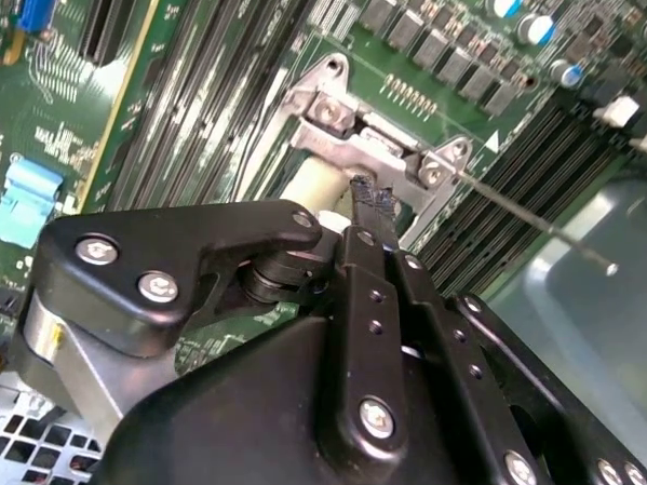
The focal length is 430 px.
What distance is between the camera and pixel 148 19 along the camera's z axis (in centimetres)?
10.8

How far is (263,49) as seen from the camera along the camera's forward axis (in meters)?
0.14

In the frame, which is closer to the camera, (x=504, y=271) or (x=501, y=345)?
(x=501, y=345)

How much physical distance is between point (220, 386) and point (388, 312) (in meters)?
0.04

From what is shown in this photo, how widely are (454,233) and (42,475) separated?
0.810ft

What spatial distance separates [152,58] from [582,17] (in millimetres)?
136

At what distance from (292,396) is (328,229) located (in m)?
0.07

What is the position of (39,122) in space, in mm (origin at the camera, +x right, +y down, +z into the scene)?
(-99, -42, 149)

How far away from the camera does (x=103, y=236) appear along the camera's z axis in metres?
0.07

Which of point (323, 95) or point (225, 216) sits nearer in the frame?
point (225, 216)

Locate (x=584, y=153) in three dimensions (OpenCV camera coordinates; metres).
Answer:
(0.100, -0.034, 0.160)

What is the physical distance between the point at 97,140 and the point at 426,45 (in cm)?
11.8

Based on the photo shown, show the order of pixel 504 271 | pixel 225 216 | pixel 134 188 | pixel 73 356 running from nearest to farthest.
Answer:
pixel 73 356, pixel 225 216, pixel 134 188, pixel 504 271

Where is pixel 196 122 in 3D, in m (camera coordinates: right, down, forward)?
(-0.044, -0.042, 0.149)

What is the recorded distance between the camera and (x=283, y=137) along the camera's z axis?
0.502 ft

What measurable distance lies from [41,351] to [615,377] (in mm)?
164

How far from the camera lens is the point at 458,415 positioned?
0.243 ft

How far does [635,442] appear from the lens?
5.02 inches

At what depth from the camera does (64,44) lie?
5.36 inches

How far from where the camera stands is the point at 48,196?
0.16 meters

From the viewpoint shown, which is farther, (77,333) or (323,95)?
(323,95)

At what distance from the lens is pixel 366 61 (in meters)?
0.14

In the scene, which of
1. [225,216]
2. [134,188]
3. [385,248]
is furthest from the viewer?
[134,188]
